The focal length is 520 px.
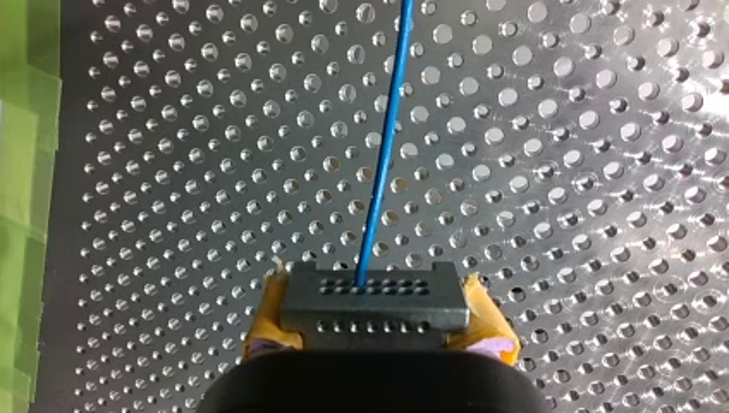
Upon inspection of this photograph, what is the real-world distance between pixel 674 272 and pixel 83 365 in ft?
1.292

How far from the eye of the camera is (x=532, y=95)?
0.255 metres

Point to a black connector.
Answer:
[373, 298]

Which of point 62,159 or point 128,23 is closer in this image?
point 128,23

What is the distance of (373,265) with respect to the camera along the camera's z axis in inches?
11.97

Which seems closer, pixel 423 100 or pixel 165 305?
pixel 423 100

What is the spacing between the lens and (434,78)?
26.3cm

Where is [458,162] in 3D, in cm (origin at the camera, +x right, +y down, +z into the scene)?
(4.9, -3.1, 27.4)

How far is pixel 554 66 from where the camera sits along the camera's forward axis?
0.249 m

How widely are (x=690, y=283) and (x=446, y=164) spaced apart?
5.48 inches

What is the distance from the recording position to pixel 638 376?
0.290 meters

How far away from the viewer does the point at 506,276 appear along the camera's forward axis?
0.947 ft

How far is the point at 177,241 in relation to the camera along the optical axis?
329mm

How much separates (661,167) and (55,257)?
1.227ft

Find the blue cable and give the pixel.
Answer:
(384,147)

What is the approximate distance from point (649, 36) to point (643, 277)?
12.0 cm

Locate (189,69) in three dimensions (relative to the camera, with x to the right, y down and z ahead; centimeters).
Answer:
(-9.9, -8.5, 29.1)

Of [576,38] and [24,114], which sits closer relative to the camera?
[576,38]

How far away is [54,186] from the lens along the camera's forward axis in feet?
1.105
